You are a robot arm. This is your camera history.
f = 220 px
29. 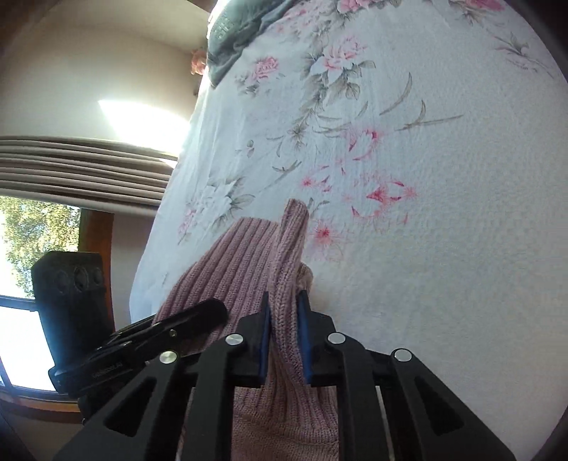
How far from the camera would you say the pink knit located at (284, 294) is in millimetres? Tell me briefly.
Somewhere near 115 millimetres.

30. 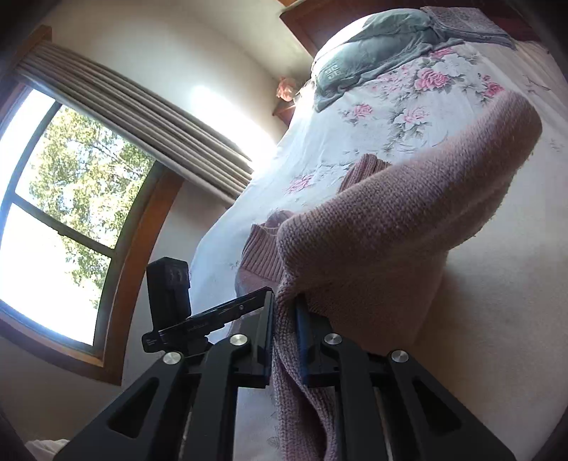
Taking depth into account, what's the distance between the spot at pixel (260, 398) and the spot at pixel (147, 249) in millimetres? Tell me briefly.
Somewhere around 1111 millimetres.

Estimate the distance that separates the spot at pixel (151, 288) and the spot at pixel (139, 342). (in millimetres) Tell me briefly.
Approximately 1171 millimetres.

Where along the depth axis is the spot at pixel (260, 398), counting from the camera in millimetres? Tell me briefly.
Approximately 276 millimetres.

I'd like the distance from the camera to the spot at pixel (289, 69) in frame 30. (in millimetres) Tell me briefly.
I'd say 1464 millimetres.

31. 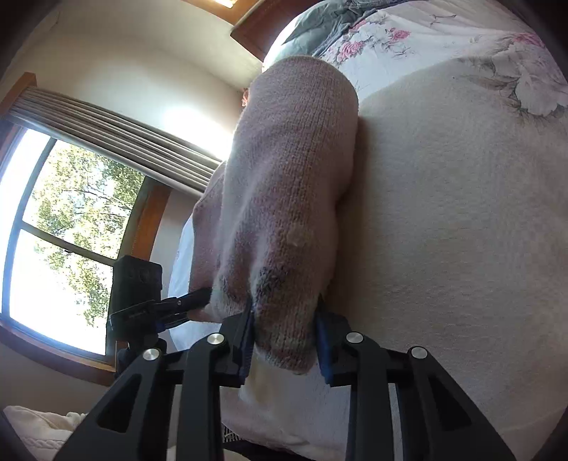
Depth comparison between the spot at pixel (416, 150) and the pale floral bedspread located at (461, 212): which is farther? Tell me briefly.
It would be the spot at pixel (416, 150).

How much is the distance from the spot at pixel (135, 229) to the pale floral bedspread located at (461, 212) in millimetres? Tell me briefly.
Looks like 1538 millimetres.

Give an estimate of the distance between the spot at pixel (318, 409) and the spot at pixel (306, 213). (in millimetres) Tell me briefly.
~132 millimetres

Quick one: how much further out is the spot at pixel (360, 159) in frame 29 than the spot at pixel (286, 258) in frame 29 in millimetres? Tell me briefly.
About 86 millimetres.

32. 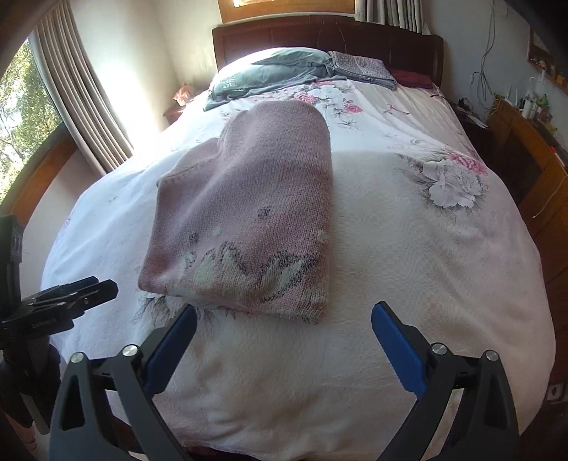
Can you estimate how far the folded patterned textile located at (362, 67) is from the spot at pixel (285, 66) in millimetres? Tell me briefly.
That's roughly 530 millimetres.

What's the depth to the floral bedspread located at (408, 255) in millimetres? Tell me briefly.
Somewhere near 216 millimetres.

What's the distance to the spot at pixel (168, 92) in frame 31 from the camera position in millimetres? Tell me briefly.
It's 1321 millimetres away.

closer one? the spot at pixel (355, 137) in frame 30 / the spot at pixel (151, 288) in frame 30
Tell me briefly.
That's the spot at pixel (151, 288) in frame 30.

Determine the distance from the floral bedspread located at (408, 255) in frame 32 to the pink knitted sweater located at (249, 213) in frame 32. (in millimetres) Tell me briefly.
Around 178 millimetres.

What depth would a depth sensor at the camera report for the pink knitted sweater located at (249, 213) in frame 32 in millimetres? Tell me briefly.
I'd say 206 millimetres.

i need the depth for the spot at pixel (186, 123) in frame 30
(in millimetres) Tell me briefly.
About 1015 millimetres.

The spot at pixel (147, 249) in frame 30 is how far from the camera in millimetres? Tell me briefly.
I'd say 1078 millimetres.

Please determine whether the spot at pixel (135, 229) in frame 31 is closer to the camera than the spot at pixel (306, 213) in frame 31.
Nope

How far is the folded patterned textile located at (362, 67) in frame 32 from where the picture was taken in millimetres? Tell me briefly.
About 1033 millimetres from the camera.

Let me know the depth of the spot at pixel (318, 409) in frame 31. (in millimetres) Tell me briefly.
Roughly 117 millimetres.

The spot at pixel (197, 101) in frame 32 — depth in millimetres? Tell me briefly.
Roughly 1104 millimetres.

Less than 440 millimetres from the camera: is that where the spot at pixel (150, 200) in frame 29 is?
Nope

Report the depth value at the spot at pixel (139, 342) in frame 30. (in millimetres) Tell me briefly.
Maybe 987 millimetres.

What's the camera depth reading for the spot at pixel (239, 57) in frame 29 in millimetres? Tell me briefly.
Roughly 464 millimetres from the viewpoint.

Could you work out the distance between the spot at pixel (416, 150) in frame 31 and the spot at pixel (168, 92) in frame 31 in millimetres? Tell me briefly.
About 1993 millimetres, straight-line.

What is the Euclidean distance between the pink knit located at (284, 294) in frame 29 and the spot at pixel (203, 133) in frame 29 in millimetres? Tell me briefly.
Around 570 millimetres.

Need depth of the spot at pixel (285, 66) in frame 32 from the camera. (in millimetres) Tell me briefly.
Close to 977 millimetres.

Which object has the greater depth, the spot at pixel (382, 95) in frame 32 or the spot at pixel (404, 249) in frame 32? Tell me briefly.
The spot at pixel (382, 95) in frame 32 sits farther back.

